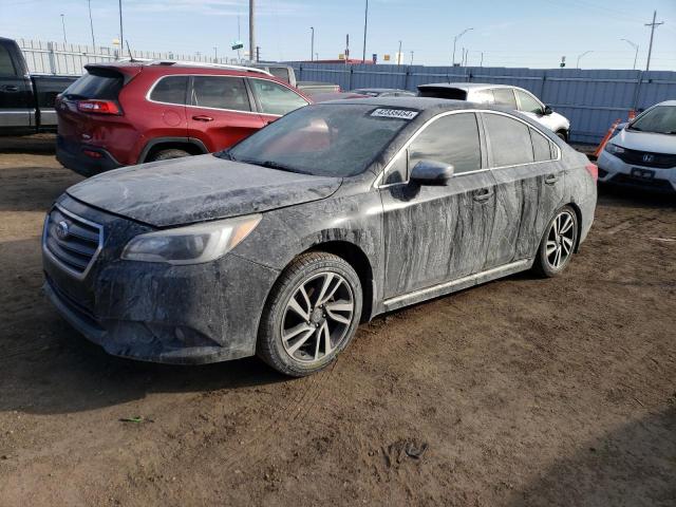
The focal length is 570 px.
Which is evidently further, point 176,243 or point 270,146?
point 270,146

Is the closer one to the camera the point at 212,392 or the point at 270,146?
the point at 212,392

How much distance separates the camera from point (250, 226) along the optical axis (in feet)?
10.0

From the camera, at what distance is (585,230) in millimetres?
5684

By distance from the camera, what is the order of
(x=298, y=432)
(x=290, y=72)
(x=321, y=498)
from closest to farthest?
(x=321, y=498)
(x=298, y=432)
(x=290, y=72)

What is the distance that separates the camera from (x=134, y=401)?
3109mm

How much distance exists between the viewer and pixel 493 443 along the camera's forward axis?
2.92 m

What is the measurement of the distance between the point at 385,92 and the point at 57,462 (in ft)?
36.7

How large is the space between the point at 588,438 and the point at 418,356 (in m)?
1.15

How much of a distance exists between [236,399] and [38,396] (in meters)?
1.06

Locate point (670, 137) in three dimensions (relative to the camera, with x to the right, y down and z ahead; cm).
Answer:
(537, -187, 923)

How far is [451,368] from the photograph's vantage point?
3.65 m

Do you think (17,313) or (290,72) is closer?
(17,313)

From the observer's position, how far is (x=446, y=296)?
4863 mm

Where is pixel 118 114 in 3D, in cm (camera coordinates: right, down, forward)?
(-254, -161, 662)

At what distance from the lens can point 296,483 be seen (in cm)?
256

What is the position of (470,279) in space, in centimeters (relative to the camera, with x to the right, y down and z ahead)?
(102, 20, 441)

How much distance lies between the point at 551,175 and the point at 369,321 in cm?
226

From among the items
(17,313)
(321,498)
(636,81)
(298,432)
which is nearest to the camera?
(321,498)

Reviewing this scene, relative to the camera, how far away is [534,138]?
16.5 ft

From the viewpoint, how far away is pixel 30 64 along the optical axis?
18.6 meters

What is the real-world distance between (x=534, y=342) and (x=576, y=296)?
3.94ft

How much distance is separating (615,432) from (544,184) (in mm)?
2426
